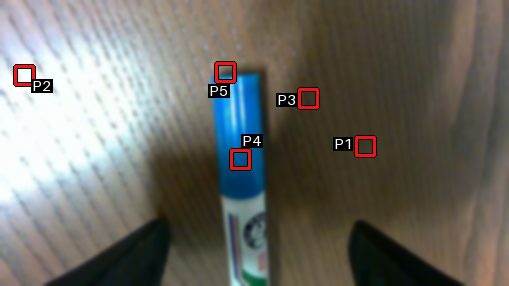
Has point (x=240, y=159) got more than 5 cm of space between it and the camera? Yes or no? Yes
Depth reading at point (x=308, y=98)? 9.2 cm
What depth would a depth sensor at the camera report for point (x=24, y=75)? 7.5 cm
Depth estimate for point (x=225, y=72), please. 8.5 cm
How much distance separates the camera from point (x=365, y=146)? 10.2 cm
